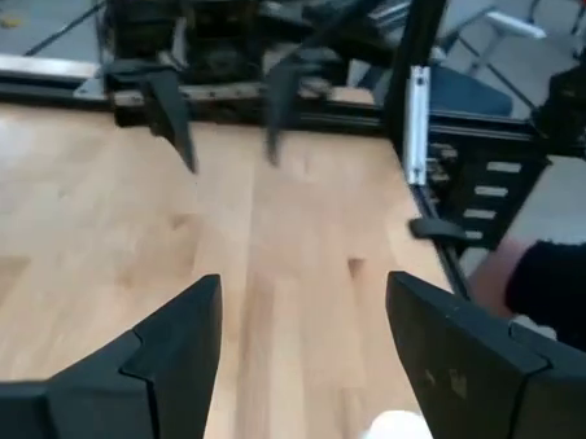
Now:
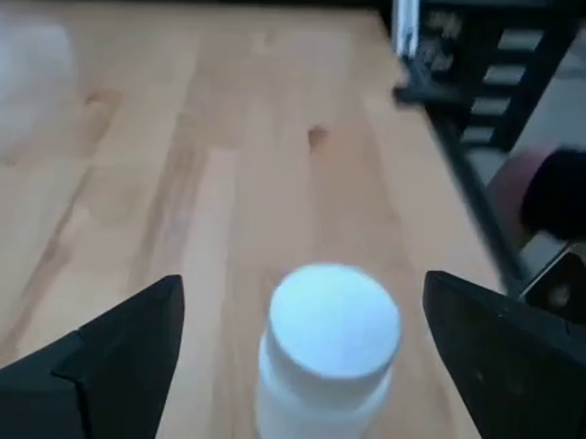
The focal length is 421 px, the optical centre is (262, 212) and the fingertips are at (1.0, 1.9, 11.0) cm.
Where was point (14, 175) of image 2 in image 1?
[131, 297]
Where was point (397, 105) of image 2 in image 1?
[412, 236]
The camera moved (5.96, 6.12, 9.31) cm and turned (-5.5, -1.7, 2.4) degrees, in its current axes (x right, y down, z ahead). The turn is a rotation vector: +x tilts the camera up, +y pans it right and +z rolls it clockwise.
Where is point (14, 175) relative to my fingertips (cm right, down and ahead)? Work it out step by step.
Same point in image 1: (131, 297)
Lens distortion: small
Corrected for the turn = (131, 297) rotated by (5.5, 1.7, -2.4) degrees = (149, 260)
Shift in x = 149 - 14 = 135 px
Pixels from centre = 149 - 262 = -113 px
Depth = (focal length * move right - pixels from centre * move ahead) / shift = (421 * 5.96 - (-113) * 9.31) / 135 = (2509.16 - (-1052.03)) / 135 = 3561.19 / 135 = 26.4 cm
Right of the camera ~ -15.7 cm
Down from the camera ~ -2.4 cm
Offset = (right, down, depth) - fingertips = (-15.7, -2.4, 26.4) - (1.0, 1.9, 11.0) = (-16.7, -4.3, 15.4) cm
Would closing now pinch that exact spot? no
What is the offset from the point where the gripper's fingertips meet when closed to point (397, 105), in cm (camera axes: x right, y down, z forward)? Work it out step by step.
Same point in image 1: (412, 236)
Lens distortion: small
Corrected for the turn = (412, 236) rotated by (5.5, 1.7, -2.4) degrees = (426, 189)
Shift in y = 189 - 105 = 84 px
Pixels from centre = 189 - 212 = -23 px
Depth = (focal length * move down - pixels from centre * move ahead) / shift = (421 * 6.12 - (-23) * 9.31) / 84 = (2576.52 - (-214.13)) / 84 = 2790.65 / 84 = 33.2 cm
Right of the camera = (x - centre x) * depth / focal length = (397 - 262) * 33.2 / 421 = 10.6 cm
Down from the camera = (y - centre y) * depth / focal length = (105 - 212) * 33.2 / 421 = -8.4 cm
Offset = (right, down, depth) - fingertips = (10.6, -8.4, 33.2) - (1.0, 1.9, 11.0) = (9.6, -10.3, 22.2) cm
Would closing now pinch that exact spot? no
